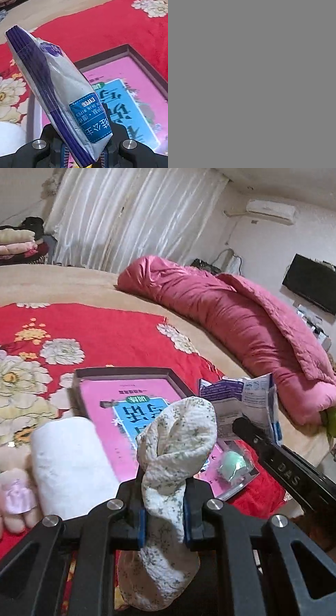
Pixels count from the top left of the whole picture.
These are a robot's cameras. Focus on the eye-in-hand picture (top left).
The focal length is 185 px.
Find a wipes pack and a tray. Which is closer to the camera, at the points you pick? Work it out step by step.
Wipes pack: at (56, 92), depth: about 8.3 cm
Tray: at (160, 93), depth: about 28.5 cm
Compare the depths: 8.3 < 28.5
Closer: wipes pack
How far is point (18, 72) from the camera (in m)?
0.531
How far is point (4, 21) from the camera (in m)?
1.346
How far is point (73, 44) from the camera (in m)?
0.555
